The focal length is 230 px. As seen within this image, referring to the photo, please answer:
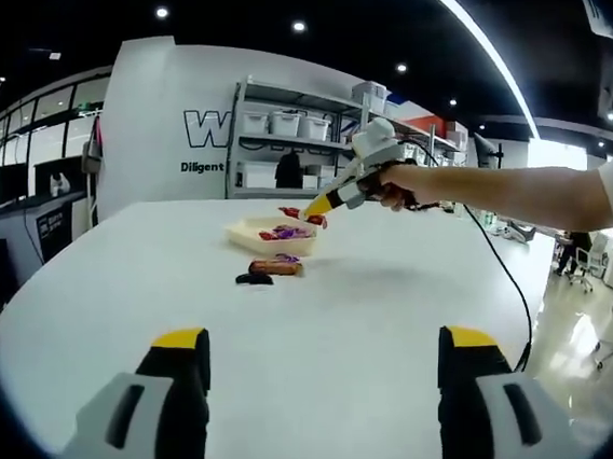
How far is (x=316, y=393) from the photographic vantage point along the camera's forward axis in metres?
0.14

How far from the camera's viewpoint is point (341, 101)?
2.35m

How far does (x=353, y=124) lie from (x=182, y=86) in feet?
7.86

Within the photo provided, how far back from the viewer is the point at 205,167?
246.7 cm

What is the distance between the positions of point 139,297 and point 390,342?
311 mm

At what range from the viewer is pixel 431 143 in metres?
3.06

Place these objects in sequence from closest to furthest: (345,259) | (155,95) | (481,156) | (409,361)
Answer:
(409,361), (345,259), (481,156), (155,95)

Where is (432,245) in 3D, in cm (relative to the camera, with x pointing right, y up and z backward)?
(34.6, -4.3, -56.1)

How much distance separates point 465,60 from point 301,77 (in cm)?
247.3

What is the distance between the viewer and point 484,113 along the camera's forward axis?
3370 millimetres

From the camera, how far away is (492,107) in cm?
295.9

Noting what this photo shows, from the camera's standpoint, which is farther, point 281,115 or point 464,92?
point 464,92

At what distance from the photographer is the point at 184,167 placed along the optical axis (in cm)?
234.0

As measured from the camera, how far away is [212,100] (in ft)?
7.36

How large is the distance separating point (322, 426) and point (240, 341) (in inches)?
4.57

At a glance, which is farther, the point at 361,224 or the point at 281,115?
the point at 281,115

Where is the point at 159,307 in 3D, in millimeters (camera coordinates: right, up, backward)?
(-182, -94, -225)

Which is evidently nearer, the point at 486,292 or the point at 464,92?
the point at 486,292

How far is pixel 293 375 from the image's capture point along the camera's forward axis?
0.533 ft

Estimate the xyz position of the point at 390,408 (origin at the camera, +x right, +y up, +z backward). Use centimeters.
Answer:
(6.1, -13.7, -12.4)

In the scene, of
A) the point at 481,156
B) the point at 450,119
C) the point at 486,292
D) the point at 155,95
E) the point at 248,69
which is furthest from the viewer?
the point at 450,119

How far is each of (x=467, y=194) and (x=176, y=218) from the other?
774 mm

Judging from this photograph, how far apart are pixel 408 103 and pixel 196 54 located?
138.09 inches
